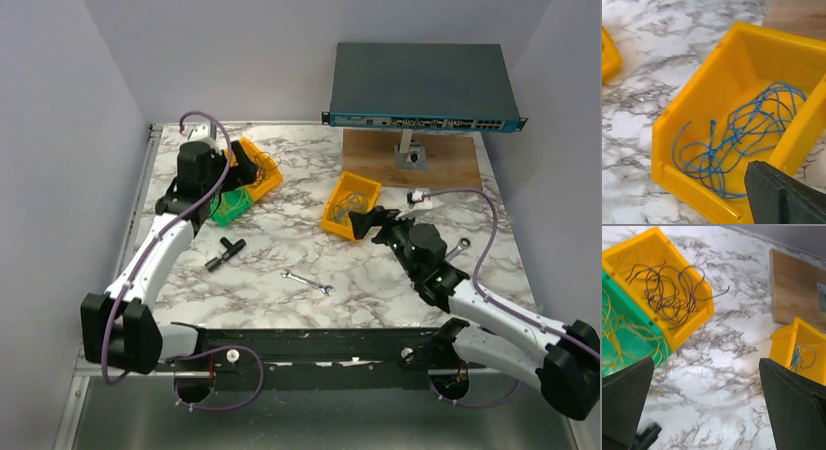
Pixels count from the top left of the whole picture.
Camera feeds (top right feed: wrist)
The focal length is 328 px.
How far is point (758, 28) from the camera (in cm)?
31.5
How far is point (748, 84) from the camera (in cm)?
37.0
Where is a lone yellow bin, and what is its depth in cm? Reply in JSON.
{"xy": [781, 59], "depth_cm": 31.8}
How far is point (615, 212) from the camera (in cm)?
37.1
